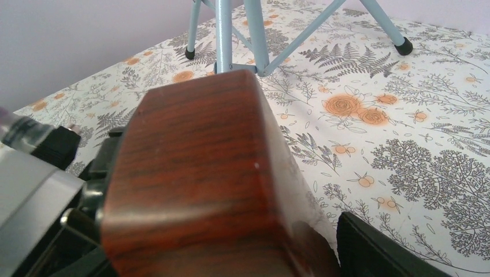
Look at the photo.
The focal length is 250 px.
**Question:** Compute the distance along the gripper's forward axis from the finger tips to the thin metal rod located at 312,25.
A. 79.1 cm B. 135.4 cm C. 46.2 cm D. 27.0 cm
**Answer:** D

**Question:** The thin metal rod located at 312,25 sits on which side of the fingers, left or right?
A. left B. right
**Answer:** B

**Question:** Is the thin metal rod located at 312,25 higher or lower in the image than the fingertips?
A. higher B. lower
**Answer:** A

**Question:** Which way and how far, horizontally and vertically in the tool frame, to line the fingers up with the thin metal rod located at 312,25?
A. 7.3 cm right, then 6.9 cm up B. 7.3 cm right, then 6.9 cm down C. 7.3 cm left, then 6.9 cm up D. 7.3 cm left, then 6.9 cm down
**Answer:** A

